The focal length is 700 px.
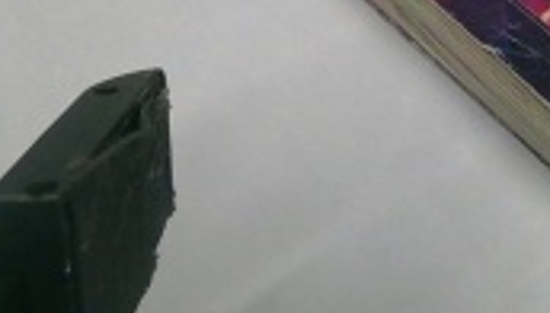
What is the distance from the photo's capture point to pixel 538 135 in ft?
0.478

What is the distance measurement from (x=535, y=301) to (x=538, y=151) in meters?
0.034

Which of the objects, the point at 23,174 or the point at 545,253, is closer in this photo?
the point at 23,174

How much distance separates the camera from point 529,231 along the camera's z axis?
13.9 cm

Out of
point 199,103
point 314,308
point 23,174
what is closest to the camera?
point 23,174

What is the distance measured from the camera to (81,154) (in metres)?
0.075

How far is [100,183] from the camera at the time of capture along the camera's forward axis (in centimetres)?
7.5

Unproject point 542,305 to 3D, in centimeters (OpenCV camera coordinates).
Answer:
(5.0, 2.8, 13.1)

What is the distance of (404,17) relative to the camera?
165 mm

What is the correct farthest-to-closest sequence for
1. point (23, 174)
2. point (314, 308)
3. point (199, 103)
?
point (199, 103) → point (314, 308) → point (23, 174)

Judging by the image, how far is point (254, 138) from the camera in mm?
148

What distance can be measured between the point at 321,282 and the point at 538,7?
0.089 m

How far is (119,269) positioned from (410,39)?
0.355 feet

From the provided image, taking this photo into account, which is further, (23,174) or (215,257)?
(215,257)

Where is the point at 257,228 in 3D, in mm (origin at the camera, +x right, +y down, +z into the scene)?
(-3, 14, 137)

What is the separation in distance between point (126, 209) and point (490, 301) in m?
0.078

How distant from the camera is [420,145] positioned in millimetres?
149

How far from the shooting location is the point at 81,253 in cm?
7.1

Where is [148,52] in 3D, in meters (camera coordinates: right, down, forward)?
(-0.029, -0.024, 0.160)

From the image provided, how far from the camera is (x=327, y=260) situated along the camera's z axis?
0.439 feet

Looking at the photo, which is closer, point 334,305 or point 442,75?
point 334,305

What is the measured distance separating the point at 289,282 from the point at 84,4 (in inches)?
3.35

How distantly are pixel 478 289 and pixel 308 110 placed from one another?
0.051 metres
